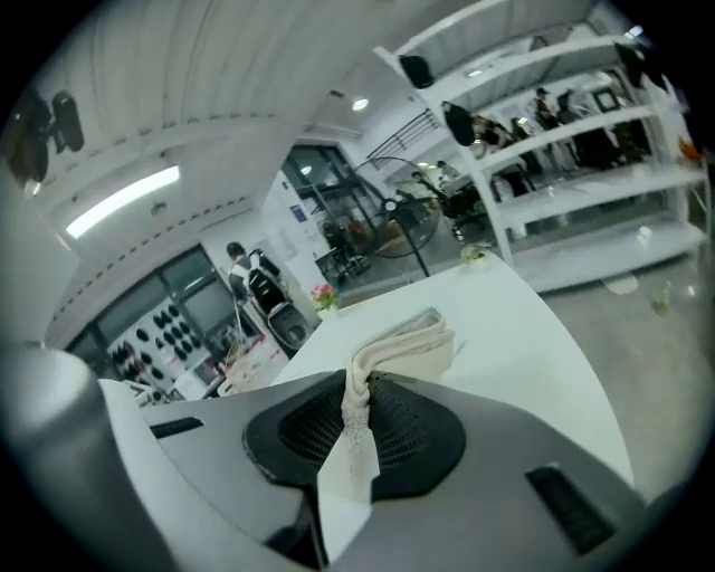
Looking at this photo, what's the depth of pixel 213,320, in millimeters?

2403 mm

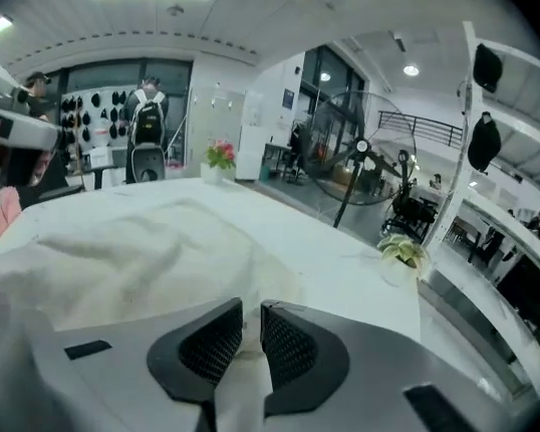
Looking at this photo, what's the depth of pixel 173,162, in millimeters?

2573 mm

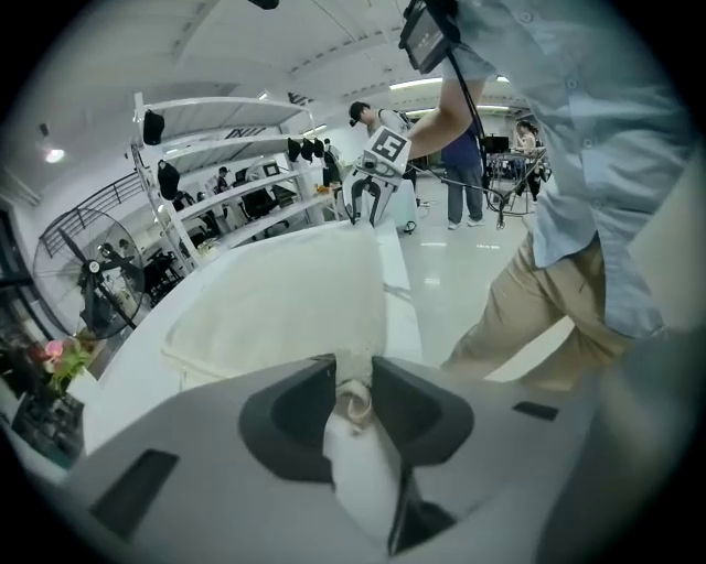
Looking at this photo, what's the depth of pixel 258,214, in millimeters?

2306 mm

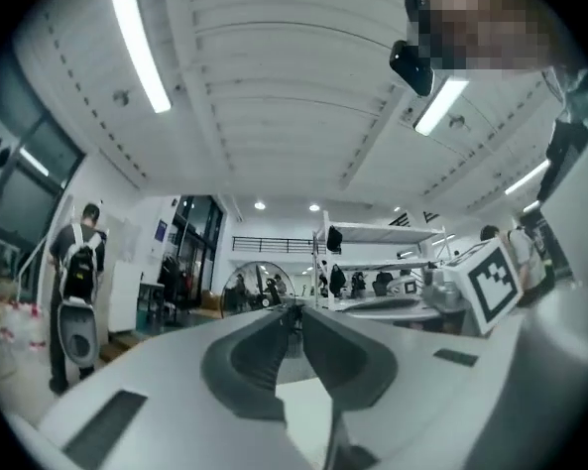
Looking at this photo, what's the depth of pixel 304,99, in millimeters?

1217 mm

